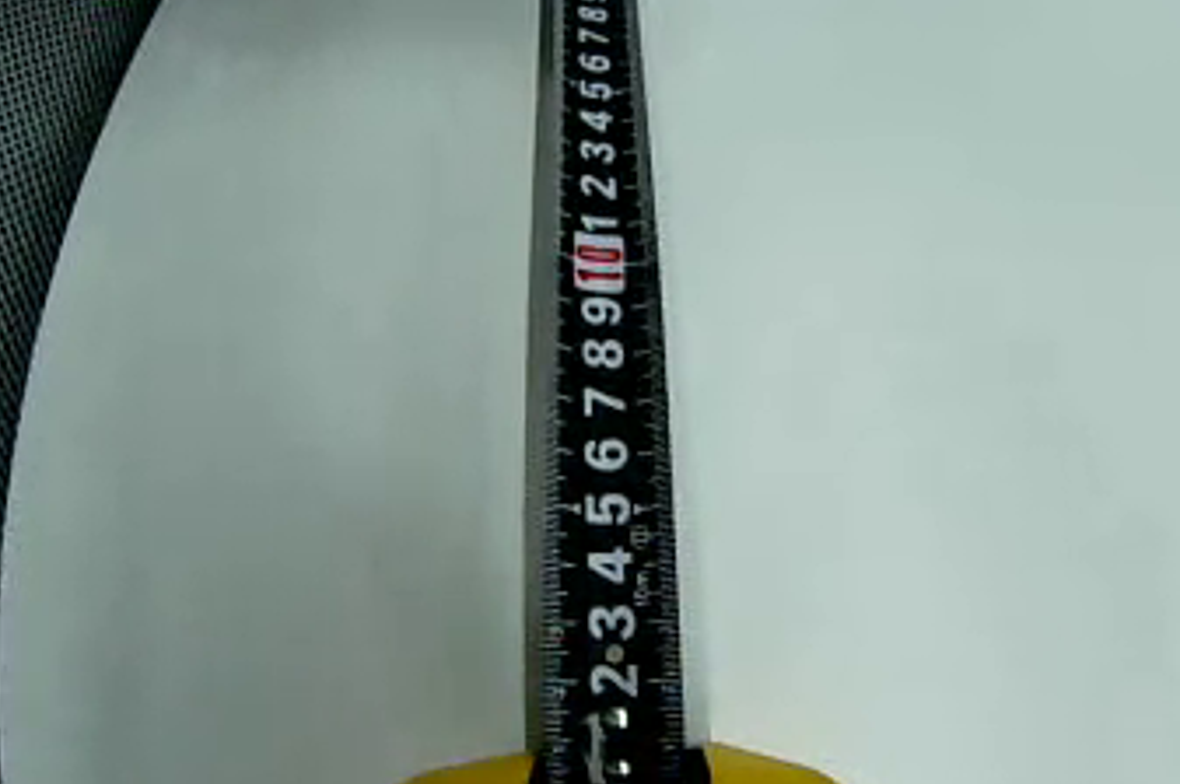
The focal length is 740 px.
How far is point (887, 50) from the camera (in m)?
0.186
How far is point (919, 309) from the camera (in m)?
0.158
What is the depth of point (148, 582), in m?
0.136
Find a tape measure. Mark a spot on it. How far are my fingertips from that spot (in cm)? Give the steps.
Where the fingertips would meet: at (642, 721), depth ≈ 12.5 cm
Tape measure: at (614, 701), depth ≈ 11.2 cm
Forward = object depth - fingertip depth = 11.2 - 12.5 = -1.3 cm
Right of the fingertips ≈ -0.5 cm
Down from the fingertips ≈ -1.0 cm
Distance = √(forward² + right² + down²) = √((-1.3)² + (-0.5)² + (-1.0)²) = 1.7 cm
